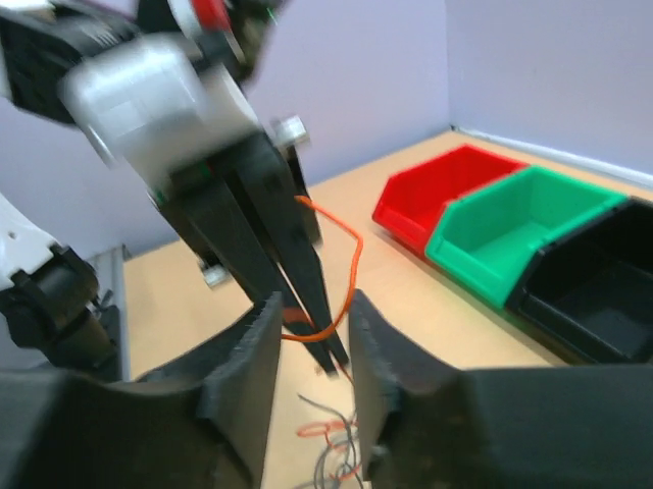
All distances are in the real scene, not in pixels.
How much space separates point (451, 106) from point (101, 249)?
2.544ft

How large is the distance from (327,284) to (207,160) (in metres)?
0.351

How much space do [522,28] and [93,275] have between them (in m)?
0.740

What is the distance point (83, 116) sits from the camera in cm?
13.2

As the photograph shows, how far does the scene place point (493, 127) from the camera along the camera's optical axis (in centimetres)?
81.9

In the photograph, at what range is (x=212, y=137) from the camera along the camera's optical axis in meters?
0.175

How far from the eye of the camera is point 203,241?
0.684 feet

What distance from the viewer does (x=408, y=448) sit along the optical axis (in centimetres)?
4.9

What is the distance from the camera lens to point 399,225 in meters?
0.529

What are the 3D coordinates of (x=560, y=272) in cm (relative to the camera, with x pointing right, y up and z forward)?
(22.9, -2.5, 39.4)

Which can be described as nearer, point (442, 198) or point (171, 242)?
point (442, 198)

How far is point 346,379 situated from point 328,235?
26.5cm

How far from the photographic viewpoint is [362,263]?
54.1 centimetres

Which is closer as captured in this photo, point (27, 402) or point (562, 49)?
point (27, 402)

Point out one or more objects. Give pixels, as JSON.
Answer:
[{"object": "orange wire", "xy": [354, 273]}]

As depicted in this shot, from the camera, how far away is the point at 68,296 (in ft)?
1.352

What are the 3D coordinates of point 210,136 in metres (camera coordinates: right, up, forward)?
(-0.051, 0.048, 0.173)

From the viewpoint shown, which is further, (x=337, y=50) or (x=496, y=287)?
(x=337, y=50)
